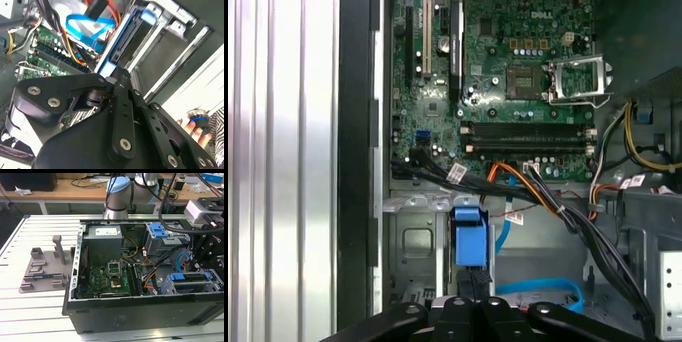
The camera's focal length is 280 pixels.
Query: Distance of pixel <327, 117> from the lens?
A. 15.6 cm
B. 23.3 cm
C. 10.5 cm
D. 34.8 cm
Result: D.
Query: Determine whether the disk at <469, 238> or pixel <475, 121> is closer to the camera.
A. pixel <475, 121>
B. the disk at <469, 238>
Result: B.
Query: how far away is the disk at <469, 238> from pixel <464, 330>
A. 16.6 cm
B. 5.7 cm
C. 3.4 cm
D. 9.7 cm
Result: D.
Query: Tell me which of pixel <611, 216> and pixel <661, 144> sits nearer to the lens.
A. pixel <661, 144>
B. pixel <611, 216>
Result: B.
